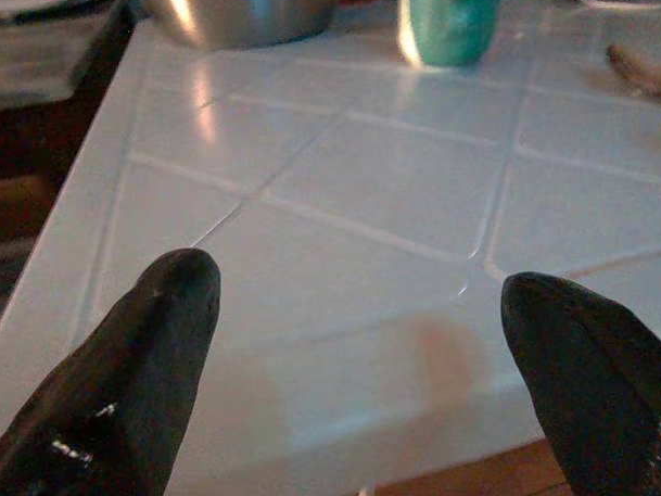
**From the camera's point of view, how much farther is point (500, 182) than point (94, 333)?**
0.134 m.

**For this photo, is point (420, 150) or point (140, 405) closer to the camera?**
Point (140, 405).

**Depth-wise, which is further back, point (472, 382) or point (568, 435)?**
Point (472, 382).

**i need the depth for point (155, 350)**
0.068 m.

